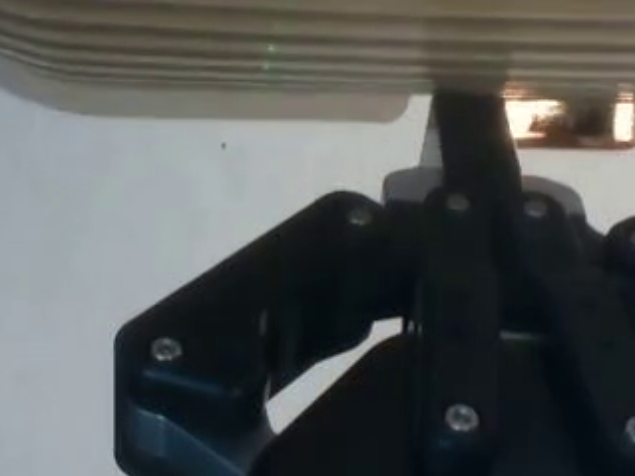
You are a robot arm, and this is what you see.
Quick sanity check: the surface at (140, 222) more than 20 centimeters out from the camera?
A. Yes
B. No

A

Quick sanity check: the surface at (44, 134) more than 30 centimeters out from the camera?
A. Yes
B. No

A

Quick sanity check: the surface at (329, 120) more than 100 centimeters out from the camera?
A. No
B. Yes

A

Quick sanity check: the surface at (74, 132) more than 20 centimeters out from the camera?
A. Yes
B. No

A

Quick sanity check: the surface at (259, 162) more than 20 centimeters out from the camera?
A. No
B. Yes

B

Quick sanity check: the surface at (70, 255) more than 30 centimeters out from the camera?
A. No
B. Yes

B

